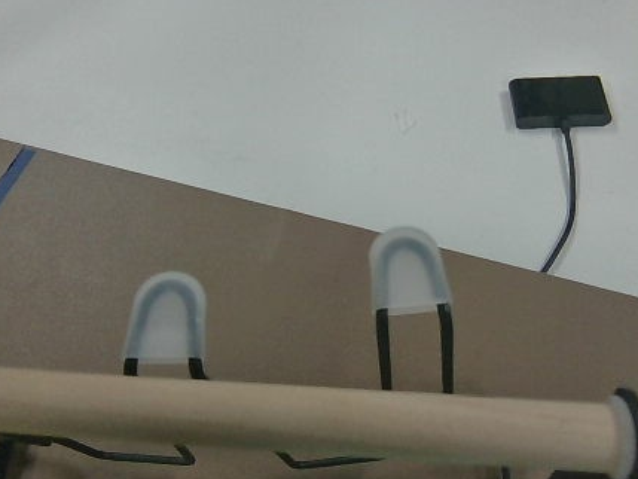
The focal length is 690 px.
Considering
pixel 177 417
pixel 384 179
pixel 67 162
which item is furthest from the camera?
pixel 384 179

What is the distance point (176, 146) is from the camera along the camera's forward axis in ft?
1.821

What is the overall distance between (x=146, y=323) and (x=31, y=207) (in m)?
0.256

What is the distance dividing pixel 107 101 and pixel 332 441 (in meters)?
0.502

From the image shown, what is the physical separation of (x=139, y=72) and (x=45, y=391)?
49.7cm

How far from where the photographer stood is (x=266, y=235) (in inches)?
15.07

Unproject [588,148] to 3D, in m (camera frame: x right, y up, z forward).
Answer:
(0.209, 0.071, 0.530)

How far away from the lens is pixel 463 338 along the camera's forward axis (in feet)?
1.119

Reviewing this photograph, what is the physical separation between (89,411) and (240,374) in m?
0.193

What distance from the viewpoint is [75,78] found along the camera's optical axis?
0.604 metres

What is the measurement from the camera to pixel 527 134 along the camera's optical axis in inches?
21.29

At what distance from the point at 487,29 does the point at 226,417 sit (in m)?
0.541

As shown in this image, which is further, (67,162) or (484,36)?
(484,36)

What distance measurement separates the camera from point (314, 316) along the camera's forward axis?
0.355 meters

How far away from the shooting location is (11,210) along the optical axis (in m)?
0.405

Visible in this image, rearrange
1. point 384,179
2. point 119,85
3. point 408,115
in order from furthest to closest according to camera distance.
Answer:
1. point 119,85
2. point 408,115
3. point 384,179

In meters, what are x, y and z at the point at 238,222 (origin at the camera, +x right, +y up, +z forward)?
(-0.045, 0.010, 0.389)

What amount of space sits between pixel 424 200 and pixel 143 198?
0.691 feet

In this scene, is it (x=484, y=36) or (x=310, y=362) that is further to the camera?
(x=484, y=36)

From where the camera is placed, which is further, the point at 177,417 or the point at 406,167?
the point at 406,167

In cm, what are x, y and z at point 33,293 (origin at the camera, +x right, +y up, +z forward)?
(-15.2, -2.9, 37.4)

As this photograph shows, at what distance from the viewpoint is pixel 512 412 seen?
14.3 centimetres

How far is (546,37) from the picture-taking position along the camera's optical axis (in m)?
0.599
